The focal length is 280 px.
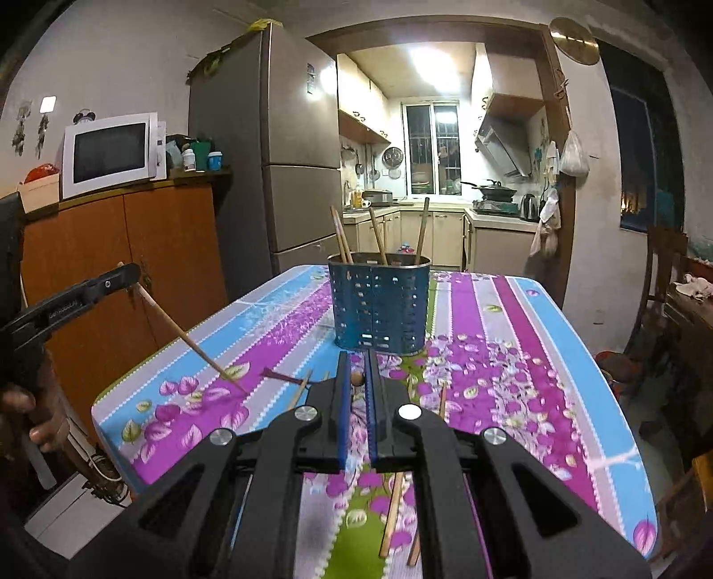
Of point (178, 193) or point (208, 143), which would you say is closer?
point (178, 193)

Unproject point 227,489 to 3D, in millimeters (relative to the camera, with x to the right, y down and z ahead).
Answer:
(-33, 49, 50)

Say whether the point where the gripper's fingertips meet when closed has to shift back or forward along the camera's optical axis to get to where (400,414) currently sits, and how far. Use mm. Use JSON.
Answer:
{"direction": "back", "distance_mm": 52}

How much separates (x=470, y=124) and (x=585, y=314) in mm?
2868

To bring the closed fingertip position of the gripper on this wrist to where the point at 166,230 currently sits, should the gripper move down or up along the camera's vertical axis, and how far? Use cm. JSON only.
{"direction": "up", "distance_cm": 26.3}

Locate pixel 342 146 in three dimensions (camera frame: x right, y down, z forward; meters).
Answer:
(-0.186, -1.658, 2.741)

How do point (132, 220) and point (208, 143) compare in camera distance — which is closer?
point (132, 220)

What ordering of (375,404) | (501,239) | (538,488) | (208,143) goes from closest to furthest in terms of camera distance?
1. (538,488)
2. (375,404)
3. (208,143)
4. (501,239)

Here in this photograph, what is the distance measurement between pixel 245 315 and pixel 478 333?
0.480 meters

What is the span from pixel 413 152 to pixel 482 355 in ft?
11.980

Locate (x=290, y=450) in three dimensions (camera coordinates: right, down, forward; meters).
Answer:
(-0.018, 0.041, 0.061)

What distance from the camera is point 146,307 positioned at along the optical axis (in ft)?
2.403

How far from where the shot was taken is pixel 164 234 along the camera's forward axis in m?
0.774

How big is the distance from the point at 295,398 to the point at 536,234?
1.634 m

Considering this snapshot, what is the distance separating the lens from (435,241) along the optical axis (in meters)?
3.145

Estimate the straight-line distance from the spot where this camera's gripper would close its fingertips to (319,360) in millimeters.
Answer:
293

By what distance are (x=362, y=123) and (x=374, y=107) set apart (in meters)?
0.535

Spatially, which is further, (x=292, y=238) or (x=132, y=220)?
(x=292, y=238)

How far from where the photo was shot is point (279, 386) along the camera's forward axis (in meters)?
0.351

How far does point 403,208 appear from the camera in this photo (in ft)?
10.305

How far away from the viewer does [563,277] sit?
4.161 ft

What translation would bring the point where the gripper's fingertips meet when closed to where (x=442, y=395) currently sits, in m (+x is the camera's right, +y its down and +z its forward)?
(0.104, 0.090, 0.186)

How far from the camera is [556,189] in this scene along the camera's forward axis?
1.181 metres

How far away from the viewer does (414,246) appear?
322.8 cm

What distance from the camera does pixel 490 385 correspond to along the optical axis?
0.322 meters

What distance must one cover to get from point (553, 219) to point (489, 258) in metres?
0.522

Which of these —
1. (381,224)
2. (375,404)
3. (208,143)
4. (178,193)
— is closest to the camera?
(375,404)
